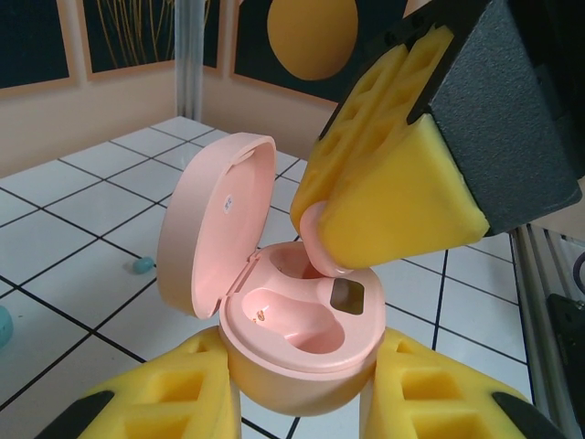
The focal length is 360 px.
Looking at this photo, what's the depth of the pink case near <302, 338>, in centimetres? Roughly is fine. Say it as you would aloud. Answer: nine centimetres
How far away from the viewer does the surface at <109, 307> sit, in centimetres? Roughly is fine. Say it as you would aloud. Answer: thirty-six centimetres
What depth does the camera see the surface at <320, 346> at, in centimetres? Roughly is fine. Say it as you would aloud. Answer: nine centimetres
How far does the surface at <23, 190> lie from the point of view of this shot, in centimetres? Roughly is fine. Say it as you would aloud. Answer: forty-eight centimetres
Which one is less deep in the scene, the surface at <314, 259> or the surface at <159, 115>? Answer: the surface at <314, 259>
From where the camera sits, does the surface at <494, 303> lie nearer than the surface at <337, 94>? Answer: yes
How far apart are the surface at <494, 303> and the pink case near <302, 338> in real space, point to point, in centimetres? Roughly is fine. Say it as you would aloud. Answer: forty-six centimetres
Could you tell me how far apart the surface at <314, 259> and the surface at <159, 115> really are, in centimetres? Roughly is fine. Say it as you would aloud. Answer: seventy-seven centimetres
